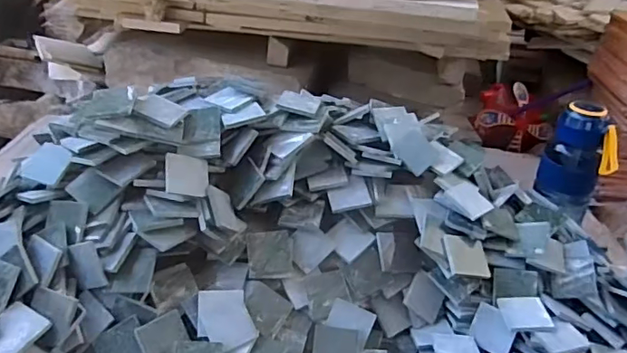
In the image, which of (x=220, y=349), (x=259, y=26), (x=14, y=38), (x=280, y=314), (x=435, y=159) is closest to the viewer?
(x=220, y=349)

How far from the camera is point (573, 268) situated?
2.129ft

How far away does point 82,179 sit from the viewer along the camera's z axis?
0.638m

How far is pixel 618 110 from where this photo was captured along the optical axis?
1000 mm

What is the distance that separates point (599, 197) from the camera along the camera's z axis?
1.068 meters

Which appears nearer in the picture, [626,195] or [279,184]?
[279,184]

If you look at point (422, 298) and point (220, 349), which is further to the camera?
point (422, 298)

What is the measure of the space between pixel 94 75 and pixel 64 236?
32.04 inches

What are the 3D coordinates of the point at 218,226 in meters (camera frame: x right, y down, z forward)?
(-0.109, 0.058, 0.620)

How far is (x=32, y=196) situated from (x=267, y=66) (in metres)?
0.728

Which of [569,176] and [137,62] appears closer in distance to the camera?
[569,176]

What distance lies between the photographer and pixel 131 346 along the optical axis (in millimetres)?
576

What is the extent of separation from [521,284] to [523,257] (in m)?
0.033

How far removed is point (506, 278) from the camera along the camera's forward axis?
2.145 feet

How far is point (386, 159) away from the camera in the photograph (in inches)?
26.50

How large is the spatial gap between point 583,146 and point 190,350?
637 millimetres

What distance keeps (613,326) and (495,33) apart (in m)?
0.660

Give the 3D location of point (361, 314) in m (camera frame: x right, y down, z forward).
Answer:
(0.055, 0.159, 0.618)

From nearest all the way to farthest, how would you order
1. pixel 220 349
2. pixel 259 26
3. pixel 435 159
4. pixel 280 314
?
pixel 220 349 → pixel 280 314 → pixel 435 159 → pixel 259 26

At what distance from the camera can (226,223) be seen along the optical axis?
63.2cm

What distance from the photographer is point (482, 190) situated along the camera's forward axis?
71.1cm

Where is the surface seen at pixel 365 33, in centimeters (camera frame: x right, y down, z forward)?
(11.1, -30.7, 115.0)

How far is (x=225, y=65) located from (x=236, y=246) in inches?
28.00
